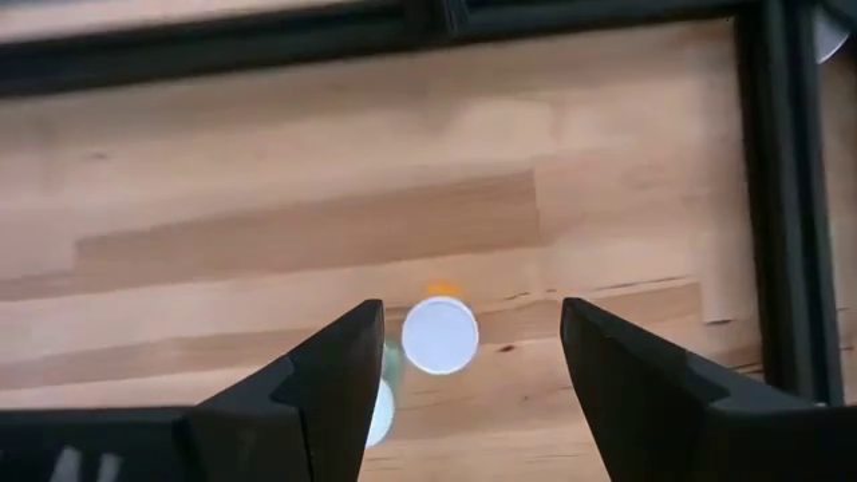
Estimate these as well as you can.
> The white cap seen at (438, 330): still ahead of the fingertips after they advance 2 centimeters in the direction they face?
yes
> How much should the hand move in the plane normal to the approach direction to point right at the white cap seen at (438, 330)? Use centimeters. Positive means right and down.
-1.0, 2.5
